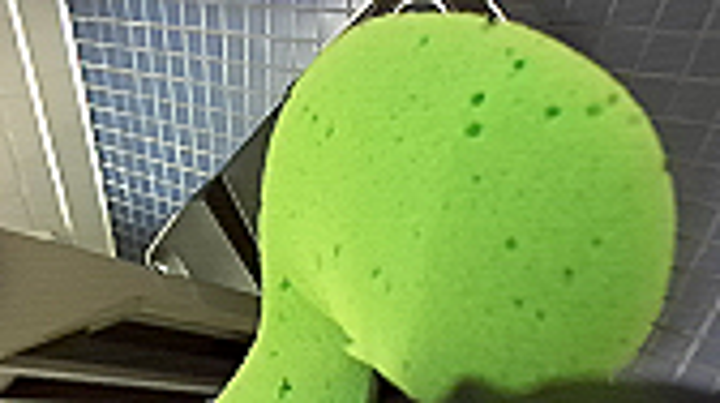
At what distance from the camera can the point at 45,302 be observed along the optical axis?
22.0 centimetres

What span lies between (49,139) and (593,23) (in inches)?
45.51

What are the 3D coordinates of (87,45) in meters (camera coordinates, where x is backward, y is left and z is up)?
(-0.886, 0.625, 0.381)

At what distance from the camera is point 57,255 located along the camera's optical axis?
0.789 feet

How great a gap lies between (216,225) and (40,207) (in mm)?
733

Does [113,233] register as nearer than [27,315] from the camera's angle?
No

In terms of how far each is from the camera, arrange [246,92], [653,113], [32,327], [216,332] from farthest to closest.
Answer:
[246,92], [653,113], [216,332], [32,327]

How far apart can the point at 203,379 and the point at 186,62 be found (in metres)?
0.718

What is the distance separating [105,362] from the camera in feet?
0.729

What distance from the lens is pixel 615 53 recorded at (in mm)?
499

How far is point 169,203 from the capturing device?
977mm

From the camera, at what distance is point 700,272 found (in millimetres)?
550

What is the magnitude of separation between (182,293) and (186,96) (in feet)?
2.192

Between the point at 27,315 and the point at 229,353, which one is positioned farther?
the point at 229,353

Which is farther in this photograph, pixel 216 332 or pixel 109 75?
pixel 109 75

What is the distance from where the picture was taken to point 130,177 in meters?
1.003

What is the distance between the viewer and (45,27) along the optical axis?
0.854 m

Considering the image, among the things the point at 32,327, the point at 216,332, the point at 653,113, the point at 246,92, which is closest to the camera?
the point at 32,327

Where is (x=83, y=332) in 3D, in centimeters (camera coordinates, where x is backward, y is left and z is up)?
(-22.8, 16.3, -7.8)

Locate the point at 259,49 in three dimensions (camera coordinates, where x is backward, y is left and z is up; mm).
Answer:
(-701, 170, 292)

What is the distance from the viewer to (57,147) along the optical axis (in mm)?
942

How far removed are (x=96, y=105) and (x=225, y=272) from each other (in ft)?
2.362

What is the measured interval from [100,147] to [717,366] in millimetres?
1388
